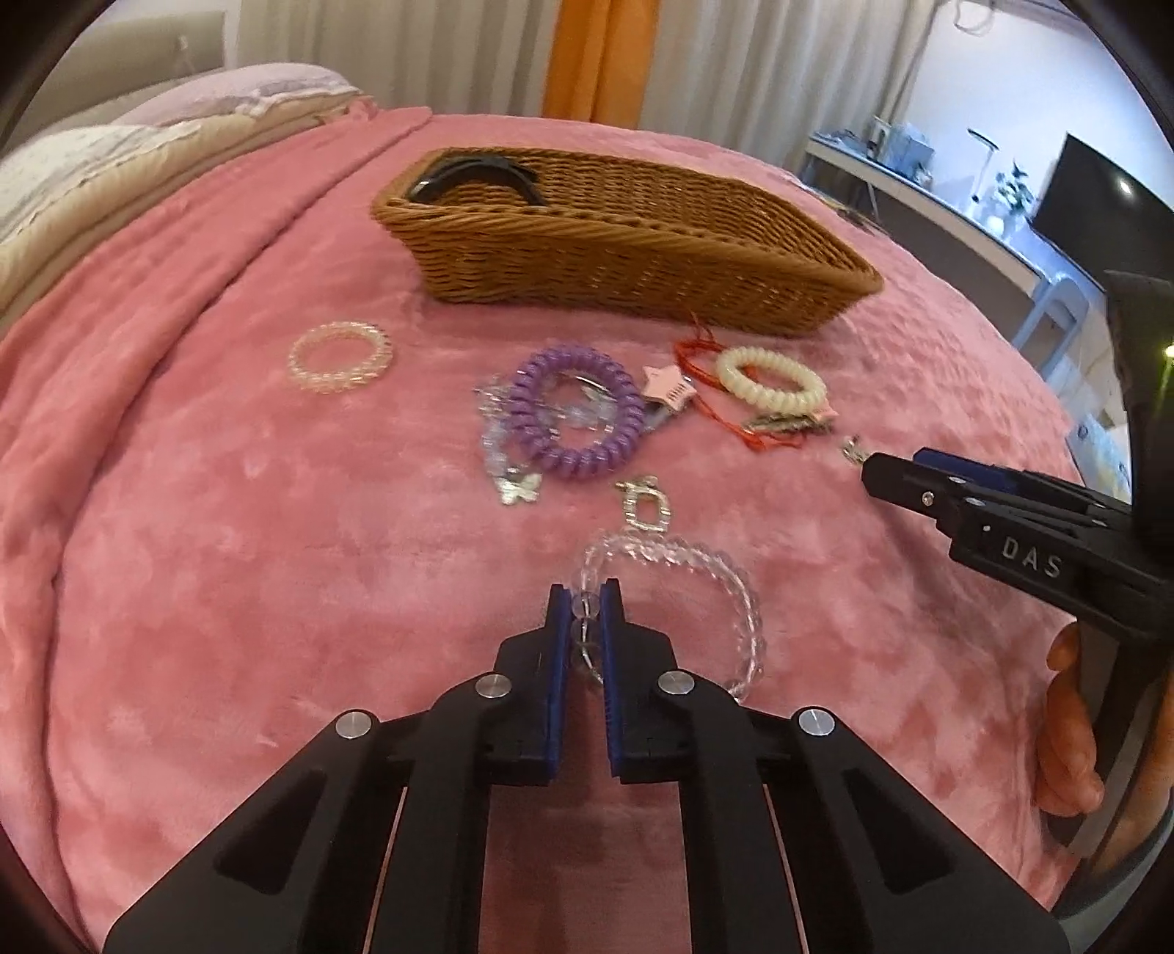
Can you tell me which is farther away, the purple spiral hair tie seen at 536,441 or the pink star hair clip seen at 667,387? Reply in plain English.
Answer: The pink star hair clip lies farther out.
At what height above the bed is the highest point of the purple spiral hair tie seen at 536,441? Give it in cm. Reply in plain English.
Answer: It reaches 1.5 centimetres.
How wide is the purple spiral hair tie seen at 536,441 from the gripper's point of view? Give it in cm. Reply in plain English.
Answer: 5.0 centimetres wide.
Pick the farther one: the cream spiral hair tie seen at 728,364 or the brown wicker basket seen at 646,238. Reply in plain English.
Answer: the cream spiral hair tie
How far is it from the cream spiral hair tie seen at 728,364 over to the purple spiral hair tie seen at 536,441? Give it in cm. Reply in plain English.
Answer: It's about 10.6 centimetres.
